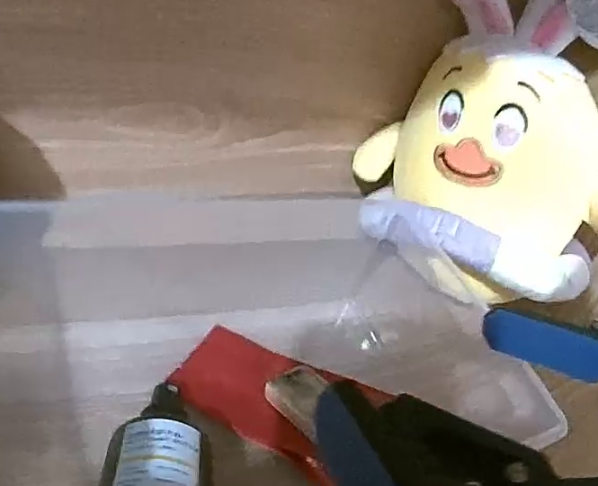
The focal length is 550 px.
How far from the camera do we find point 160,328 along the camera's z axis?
0.933 feet

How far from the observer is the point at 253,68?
34.8 cm

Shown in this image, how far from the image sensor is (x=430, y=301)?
298 millimetres

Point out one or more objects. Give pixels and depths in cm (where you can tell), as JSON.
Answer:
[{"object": "clear plastic bin", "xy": [135, 211]}, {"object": "red box", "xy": [229, 372], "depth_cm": 26.7}, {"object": "small clear block", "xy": [301, 394]}]

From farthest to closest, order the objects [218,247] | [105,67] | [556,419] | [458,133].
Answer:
[458,133] → [105,67] → [218,247] → [556,419]

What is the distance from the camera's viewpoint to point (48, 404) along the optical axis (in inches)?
8.83

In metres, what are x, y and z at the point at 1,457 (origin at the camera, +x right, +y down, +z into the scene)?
(-0.119, 0.092, 0.194)

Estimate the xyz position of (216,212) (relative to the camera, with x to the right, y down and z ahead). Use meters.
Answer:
(-0.039, -0.014, 0.258)

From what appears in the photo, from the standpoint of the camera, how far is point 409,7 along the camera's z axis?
373 mm

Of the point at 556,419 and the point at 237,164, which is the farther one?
the point at 237,164

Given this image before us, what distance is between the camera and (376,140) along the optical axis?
1.384ft

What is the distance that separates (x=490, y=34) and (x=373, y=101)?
10.6 centimetres

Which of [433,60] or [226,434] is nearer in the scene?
[226,434]

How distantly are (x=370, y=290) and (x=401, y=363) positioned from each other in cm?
5.0

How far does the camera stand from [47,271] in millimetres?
236

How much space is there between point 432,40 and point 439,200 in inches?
5.41

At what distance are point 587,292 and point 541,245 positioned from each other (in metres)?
0.11

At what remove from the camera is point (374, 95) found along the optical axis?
1.343 feet
